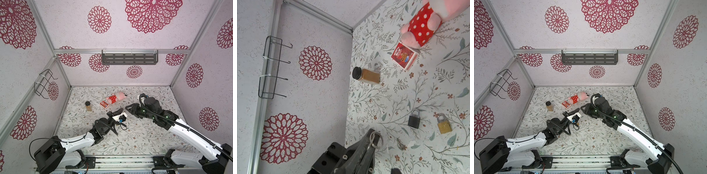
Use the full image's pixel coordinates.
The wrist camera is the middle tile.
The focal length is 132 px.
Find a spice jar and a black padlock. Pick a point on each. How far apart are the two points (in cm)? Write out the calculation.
Spice jar: at (368, 77), depth ≈ 49.1 cm
Black padlock: at (413, 120), depth ≈ 37.7 cm
Gap in the image plane ≈ 18.8 cm
Depth gap = 49.1 - 37.7 = 11.4 cm
Total distance = √(gap in the image plane² + depth gap²) = √(18.8² + 11.4²) = 22.0 cm
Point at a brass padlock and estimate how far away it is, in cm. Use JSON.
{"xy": [444, 125], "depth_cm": 31.1}
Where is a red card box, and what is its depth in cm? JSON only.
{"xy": [404, 56], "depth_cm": 41.7}
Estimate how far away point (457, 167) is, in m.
0.290
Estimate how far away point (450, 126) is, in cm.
31.1
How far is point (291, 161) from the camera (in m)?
0.612
